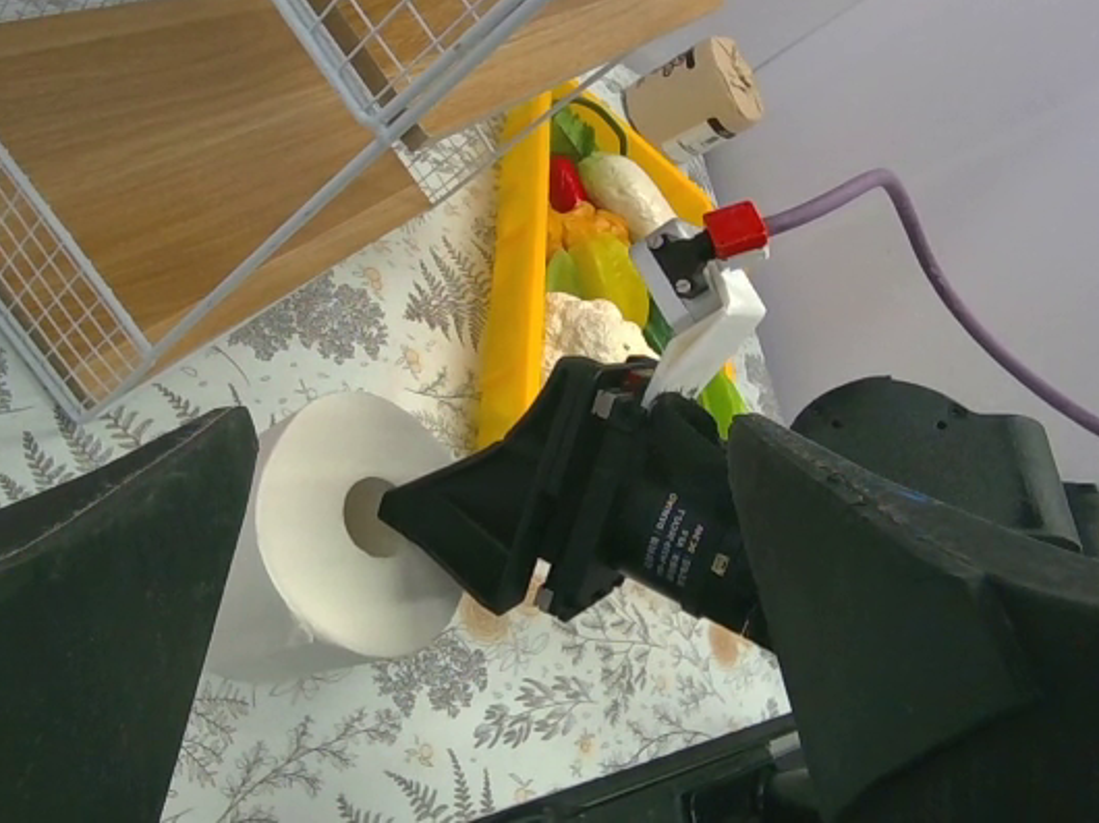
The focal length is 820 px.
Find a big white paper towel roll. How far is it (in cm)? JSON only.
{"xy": [330, 593], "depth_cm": 31.1}
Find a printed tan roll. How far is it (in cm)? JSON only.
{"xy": [689, 106], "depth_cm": 86.7}
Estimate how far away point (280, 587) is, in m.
0.30
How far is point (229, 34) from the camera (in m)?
0.51
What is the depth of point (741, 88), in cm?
87.3
